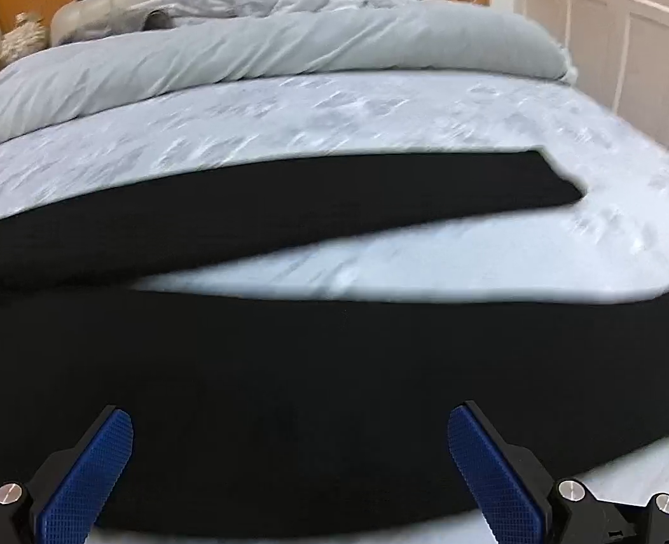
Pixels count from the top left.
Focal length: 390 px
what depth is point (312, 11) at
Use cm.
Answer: ~106.3 cm
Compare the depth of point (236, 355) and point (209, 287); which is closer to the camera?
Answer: Point (236, 355)
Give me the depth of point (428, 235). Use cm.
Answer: ~33.3 cm
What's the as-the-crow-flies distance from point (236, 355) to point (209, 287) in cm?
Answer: ~7.9 cm
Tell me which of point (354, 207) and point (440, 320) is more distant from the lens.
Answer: Point (354, 207)
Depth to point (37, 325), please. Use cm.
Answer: ~25.2 cm
